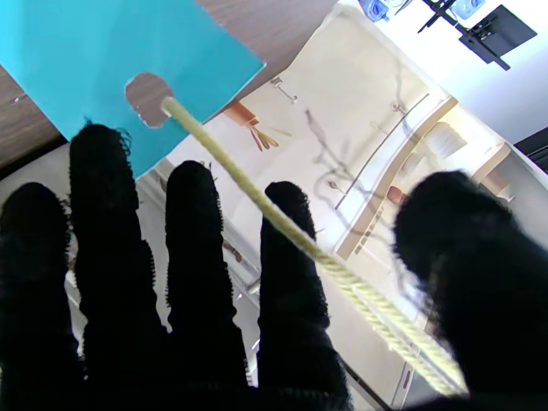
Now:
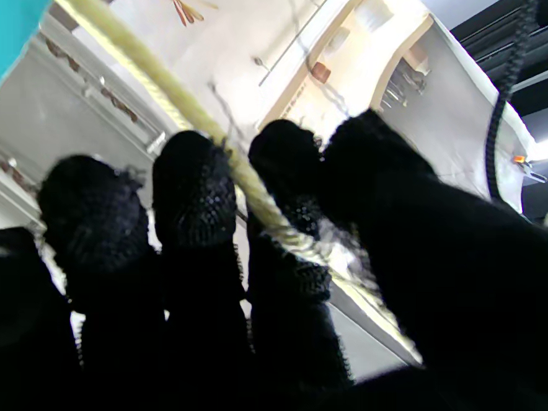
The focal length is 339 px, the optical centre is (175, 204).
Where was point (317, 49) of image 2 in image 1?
[390, 173]
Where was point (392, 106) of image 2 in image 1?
hidden
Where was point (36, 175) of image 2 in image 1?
hidden
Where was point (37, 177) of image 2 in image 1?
hidden
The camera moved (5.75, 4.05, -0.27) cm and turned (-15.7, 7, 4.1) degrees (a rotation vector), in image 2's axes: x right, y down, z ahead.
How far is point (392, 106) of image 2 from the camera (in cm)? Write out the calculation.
Same point in image 1: hidden, so can't triangulate
Depth by eye ≈ 81.3 cm
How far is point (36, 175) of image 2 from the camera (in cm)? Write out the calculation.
Same point in image 1: hidden, so can't triangulate
Depth by eye ≈ 27.3 cm
